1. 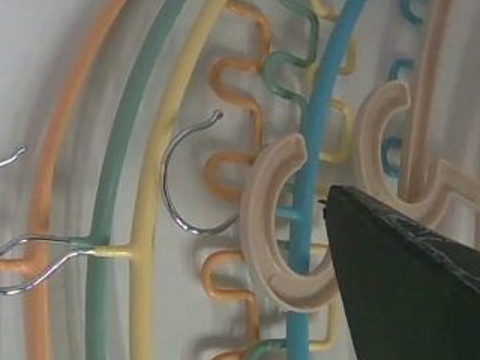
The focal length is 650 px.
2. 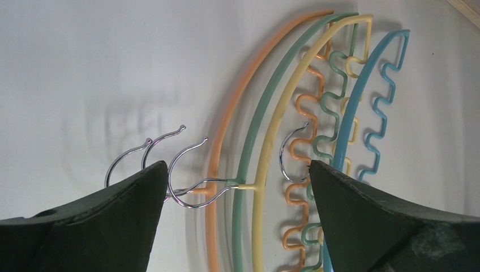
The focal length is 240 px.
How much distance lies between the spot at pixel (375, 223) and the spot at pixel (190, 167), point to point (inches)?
About 6.4 inches apart.
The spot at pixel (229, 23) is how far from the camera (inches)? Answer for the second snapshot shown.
9.1 inches or so.
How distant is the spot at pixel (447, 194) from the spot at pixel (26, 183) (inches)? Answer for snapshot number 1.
9.0 inches or so.
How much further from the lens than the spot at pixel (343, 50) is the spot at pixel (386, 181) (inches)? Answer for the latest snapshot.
1.7 inches behind.
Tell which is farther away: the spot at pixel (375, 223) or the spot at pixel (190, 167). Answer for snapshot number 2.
The more distant is the spot at pixel (190, 167).
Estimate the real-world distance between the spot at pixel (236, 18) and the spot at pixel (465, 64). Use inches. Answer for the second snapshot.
~16.3 inches
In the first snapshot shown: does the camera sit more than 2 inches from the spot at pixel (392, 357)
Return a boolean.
true
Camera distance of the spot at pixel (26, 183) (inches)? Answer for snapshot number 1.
Roughly 10.5 inches from the viewpoint.
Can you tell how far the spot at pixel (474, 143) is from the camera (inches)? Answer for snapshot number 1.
That's 16.9 inches.
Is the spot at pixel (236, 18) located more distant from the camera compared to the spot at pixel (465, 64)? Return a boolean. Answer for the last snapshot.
false
